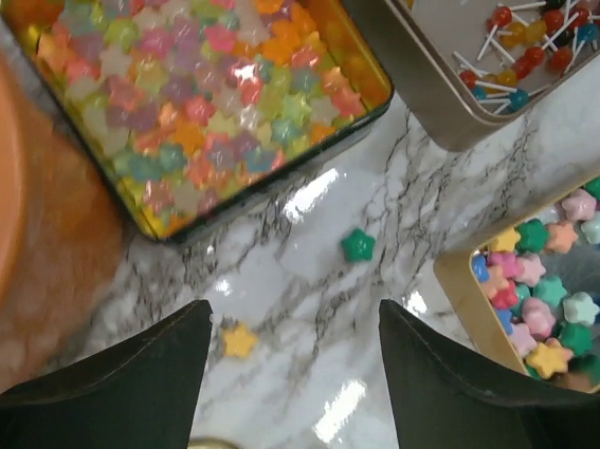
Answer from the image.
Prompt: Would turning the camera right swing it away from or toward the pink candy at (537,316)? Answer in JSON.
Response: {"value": "toward"}

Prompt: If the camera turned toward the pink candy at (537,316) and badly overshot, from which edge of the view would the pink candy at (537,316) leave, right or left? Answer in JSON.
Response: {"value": "left"}

